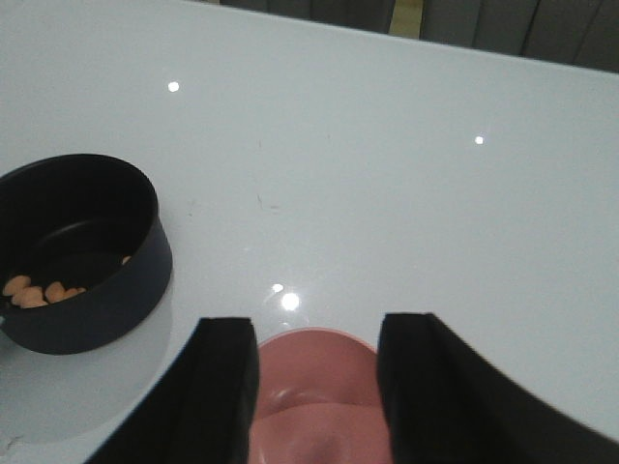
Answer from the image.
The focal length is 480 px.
Judge whether point 312,412 lies more than 20 cm away from the camera.
Yes.
What's the camera's distance to point 498,308? Answer in centimeters. Reply in plain English.
44.0 cm or so.
Quick one: depth of the ham at 30,296? Answer in centimeters. Reply in plain English.
Looks like 43.2 cm.
Estimate how far from the lens point 147,362 is. Answer in centimeters. Reply in plain English.
About 41.1 cm from the camera.
which is nearer, point 287,251 or point 328,369
Reply in plain English.
Point 328,369 is closest.
how far between point 294,256 and the ham at 30,296
Answer in centimeters. Reply in plain English.
Roughly 24.4 cm in a straight line.
Which object, point 294,256 or point 19,342, has more distance to the camera? Reply in plain English.
Point 294,256 sits farther back.
Tell me how far it is between point 19,342 and point 287,251. Answer in centimeters. Reply in plain English.
About 24.7 cm, straight-line.
